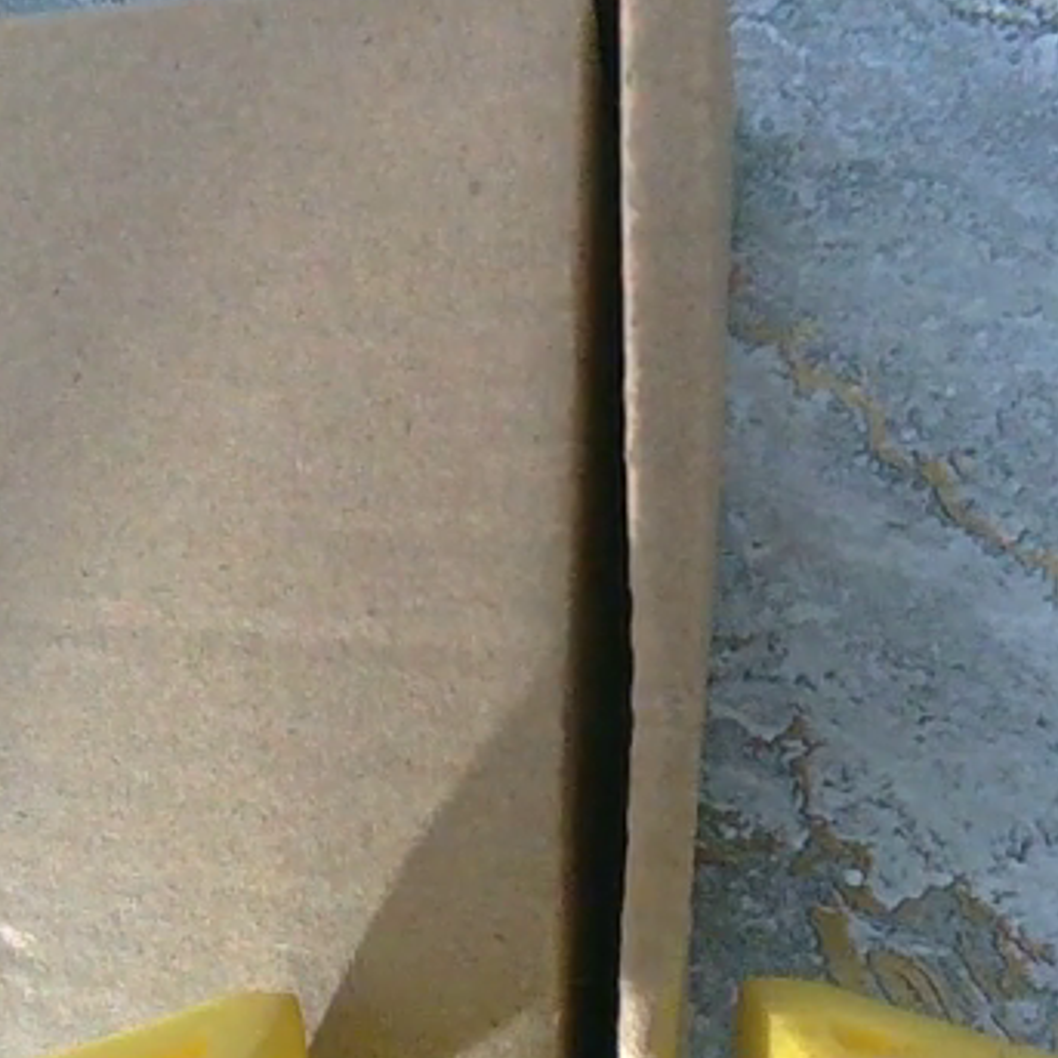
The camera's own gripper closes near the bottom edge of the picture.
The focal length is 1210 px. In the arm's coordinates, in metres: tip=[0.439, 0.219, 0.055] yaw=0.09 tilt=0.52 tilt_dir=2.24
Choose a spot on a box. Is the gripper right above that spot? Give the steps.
Box: at (115, 461)
Going straight down, the gripper lands at: (546, 1010)
Gap right in the picture: about -0.044 m
Gap up in the picture: about 0.048 m
Picture right, in the arm's axes = (cos(yaw), sin(yaw)) = (cos(0.09), sin(0.09)) = (0.996, 0.090)
Picture up, in the arm's axes = (-sin(yaw), cos(yaw)) = (-0.090, 0.996)
Move = gap right * picture right + gap up * picture up = -0.044 * (0.996, 0.090) + 0.048 * (-0.090, 0.996) = (-0.048, 0.044) m
Target = tip + move = (0.439, 0.219) + (-0.048, 0.044) = (0.391, 0.263) m
Distance to move = sqrt((-0.048)^2 + 0.044^2) = 0.065 m
Lined up (within 0.02 m)? 0.065 >= 0.02, so no
